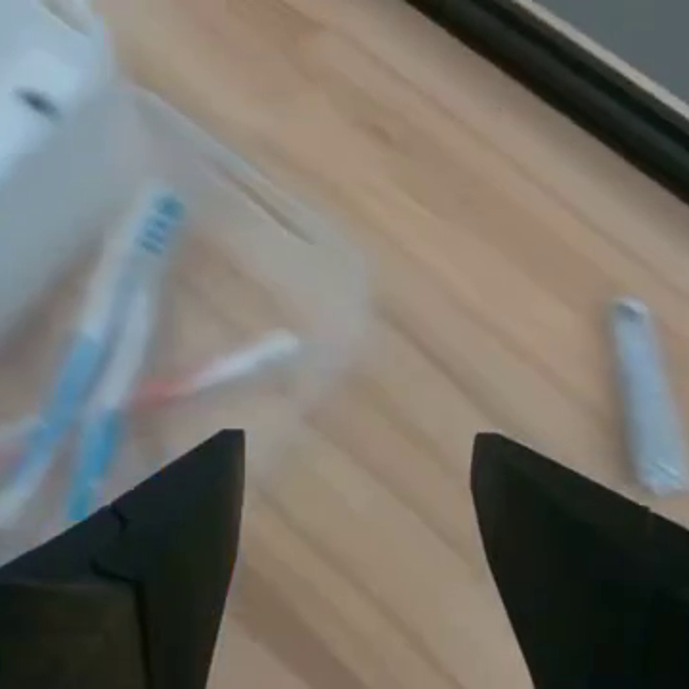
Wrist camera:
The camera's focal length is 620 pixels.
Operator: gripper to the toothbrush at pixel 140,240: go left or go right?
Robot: left
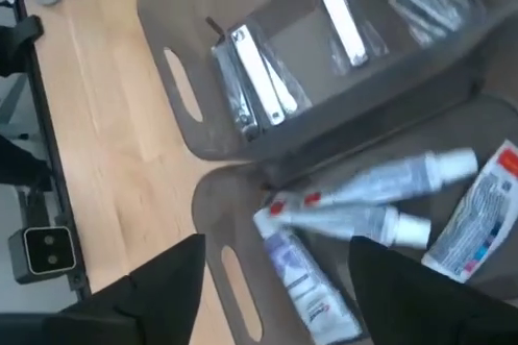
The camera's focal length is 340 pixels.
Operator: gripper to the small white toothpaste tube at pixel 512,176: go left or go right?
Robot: right
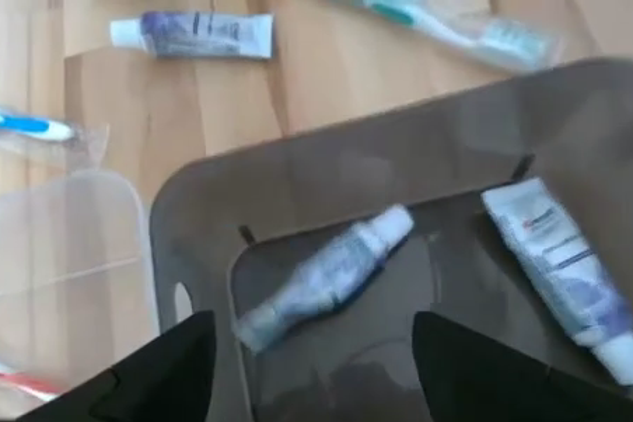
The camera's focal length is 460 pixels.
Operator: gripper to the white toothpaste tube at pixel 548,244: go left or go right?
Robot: right
